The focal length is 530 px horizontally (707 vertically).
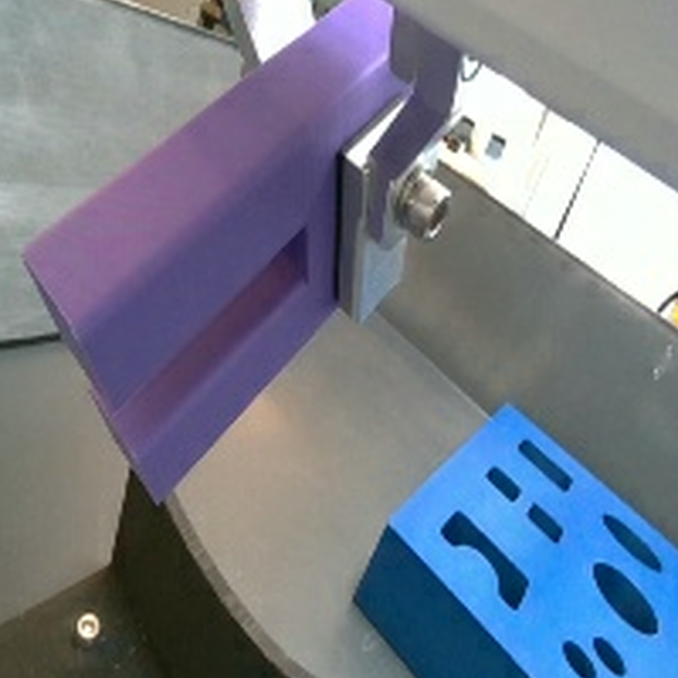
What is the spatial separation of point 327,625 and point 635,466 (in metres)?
0.35

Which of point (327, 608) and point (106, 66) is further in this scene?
point (106, 66)

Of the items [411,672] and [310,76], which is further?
[411,672]

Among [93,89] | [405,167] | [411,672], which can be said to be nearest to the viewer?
[405,167]

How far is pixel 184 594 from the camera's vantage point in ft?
0.71

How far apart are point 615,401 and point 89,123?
50.0 centimetres

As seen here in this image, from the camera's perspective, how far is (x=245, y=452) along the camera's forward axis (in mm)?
363

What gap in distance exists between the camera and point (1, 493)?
25.8cm

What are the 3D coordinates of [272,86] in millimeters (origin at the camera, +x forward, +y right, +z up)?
(129, -16, 46)

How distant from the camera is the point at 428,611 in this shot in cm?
28.6

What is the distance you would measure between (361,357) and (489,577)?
0.26 metres

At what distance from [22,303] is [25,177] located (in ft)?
0.22

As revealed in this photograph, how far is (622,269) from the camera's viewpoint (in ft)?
6.49

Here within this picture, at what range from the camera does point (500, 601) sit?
28.8cm

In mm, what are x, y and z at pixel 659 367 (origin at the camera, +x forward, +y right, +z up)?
(504, 295, -20)

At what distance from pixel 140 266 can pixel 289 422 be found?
0.32 metres

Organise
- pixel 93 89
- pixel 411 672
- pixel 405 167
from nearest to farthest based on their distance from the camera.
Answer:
pixel 405 167 → pixel 411 672 → pixel 93 89

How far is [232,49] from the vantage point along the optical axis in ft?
1.78

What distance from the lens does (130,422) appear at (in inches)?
4.85

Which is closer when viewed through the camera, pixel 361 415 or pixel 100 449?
pixel 100 449

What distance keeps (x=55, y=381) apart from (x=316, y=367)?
22.5 cm

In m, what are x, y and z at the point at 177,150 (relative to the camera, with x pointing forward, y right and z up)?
(0.117, -0.036, 0.032)

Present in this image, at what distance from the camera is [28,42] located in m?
0.37
